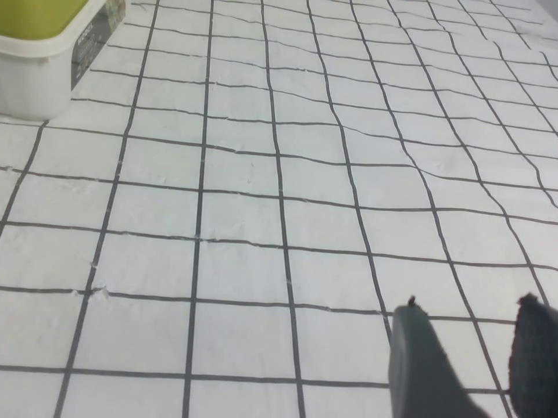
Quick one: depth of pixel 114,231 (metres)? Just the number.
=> 0.31
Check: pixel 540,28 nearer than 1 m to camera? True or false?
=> True
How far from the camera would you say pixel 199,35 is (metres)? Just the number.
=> 0.52
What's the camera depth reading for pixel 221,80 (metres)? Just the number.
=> 0.46
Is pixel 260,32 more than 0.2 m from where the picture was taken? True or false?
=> True
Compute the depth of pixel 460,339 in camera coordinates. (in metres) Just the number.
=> 0.29
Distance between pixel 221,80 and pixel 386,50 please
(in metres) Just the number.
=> 0.20
